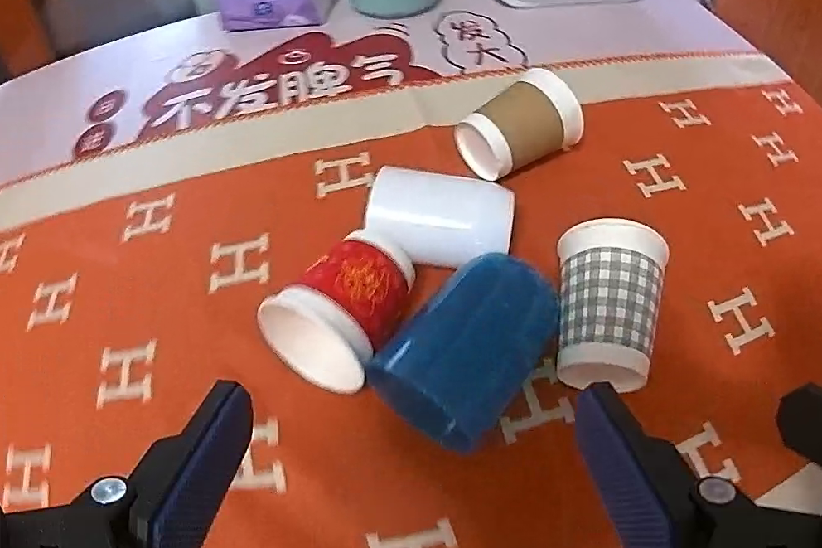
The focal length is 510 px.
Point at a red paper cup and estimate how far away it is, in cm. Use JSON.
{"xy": [326, 324], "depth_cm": 26.1}
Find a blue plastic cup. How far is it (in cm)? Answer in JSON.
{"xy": [450, 373], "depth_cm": 25.3}
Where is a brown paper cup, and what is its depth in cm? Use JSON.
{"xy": [528, 122], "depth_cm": 38.5}
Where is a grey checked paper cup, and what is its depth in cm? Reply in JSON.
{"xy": [616, 260], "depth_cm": 28.1}
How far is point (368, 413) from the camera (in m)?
0.298
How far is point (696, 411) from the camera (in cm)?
28.5
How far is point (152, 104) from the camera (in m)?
0.523
